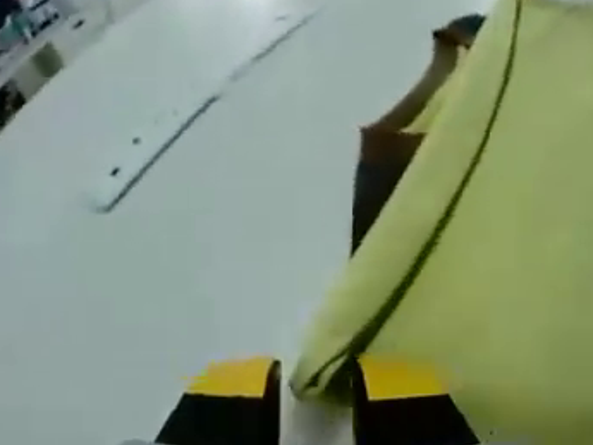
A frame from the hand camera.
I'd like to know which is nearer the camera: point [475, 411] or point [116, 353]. Point [475, 411].
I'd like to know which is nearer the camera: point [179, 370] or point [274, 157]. Point [179, 370].
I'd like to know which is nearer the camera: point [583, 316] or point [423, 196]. Point [583, 316].
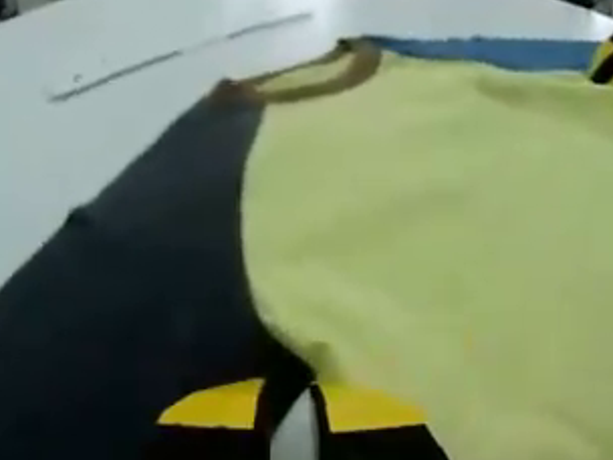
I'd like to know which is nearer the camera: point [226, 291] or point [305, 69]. Point [226, 291].
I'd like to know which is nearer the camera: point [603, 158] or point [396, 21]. Point [603, 158].
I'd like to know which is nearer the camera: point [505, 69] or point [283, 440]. Point [283, 440].
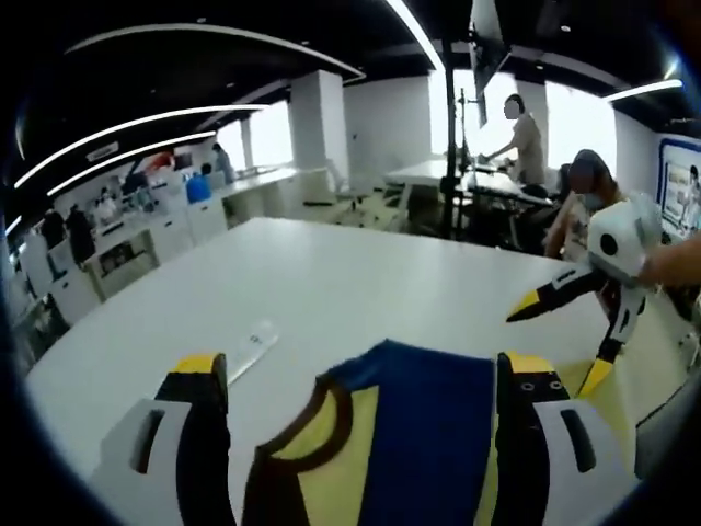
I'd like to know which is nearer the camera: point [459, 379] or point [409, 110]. Point [459, 379].
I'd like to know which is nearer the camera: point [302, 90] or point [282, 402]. Point [282, 402].
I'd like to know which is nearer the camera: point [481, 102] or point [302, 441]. Point [302, 441].
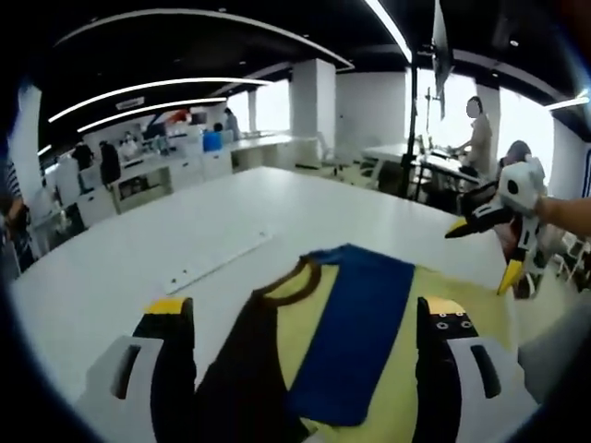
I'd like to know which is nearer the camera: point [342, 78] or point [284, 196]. Point [284, 196].
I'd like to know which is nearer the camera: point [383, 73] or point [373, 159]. Point [373, 159].
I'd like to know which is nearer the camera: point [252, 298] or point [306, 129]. Point [252, 298].
